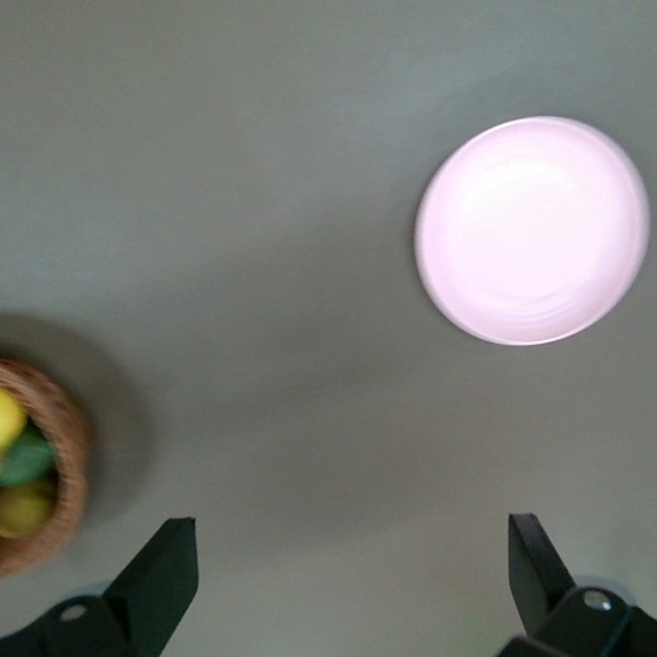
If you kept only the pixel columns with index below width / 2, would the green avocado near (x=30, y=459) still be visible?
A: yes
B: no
A
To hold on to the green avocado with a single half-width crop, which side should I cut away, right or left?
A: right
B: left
A
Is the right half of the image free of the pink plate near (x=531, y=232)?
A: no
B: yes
A
